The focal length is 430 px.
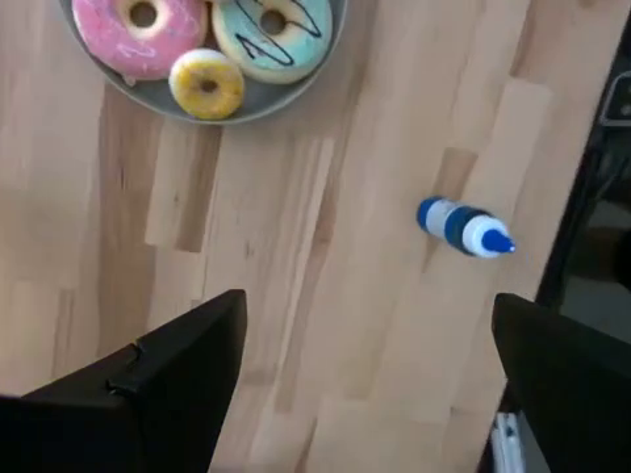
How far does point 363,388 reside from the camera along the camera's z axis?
0.398 meters

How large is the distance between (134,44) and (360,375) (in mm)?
321

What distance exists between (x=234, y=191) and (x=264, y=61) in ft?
0.336

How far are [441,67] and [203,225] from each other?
0.232 m

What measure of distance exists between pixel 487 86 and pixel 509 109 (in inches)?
1.16

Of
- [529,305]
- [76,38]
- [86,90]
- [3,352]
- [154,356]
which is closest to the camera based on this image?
[154,356]

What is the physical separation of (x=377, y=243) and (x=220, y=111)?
0.167 metres

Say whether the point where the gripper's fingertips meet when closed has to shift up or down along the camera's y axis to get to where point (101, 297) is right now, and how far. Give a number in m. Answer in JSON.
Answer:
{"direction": "down", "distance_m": 0.029}

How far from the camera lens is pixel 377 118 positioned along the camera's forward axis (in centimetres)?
34.7

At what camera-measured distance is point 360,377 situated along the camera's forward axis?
0.396 metres

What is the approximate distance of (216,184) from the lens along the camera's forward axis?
1.122 feet

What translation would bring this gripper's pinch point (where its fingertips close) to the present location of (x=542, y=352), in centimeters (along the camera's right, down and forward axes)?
(3.0, 0.4, -2.4)

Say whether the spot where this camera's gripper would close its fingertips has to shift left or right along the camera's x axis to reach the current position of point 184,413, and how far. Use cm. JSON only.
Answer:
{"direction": "left", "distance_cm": 3.9}

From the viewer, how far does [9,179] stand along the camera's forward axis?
32.1cm

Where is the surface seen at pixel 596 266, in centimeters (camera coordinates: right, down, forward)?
(28.2, 3.0, 40.9)

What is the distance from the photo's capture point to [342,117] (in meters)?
0.343

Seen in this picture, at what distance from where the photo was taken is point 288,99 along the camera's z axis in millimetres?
313

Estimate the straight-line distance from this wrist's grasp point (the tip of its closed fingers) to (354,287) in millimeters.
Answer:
268

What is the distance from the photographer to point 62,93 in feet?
1.030

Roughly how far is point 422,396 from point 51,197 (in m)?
0.363

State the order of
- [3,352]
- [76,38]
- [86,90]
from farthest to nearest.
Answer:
[3,352], [86,90], [76,38]

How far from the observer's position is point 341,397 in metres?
0.397

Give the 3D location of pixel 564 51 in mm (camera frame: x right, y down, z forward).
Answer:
(215, -159, 354)

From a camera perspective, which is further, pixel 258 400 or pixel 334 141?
pixel 258 400

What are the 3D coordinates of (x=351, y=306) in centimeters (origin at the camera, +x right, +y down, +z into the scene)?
(3.3, 6.3, 37.9)

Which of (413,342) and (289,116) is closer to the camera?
(289,116)
